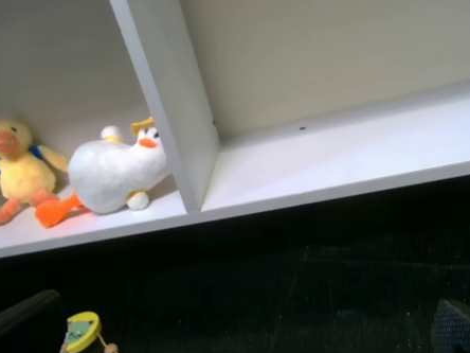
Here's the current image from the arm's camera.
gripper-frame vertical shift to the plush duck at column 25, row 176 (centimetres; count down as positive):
11
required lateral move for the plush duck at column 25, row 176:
left
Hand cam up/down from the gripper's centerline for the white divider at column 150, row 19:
up
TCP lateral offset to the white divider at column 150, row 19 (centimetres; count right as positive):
-7
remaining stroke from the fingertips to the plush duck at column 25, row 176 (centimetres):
31
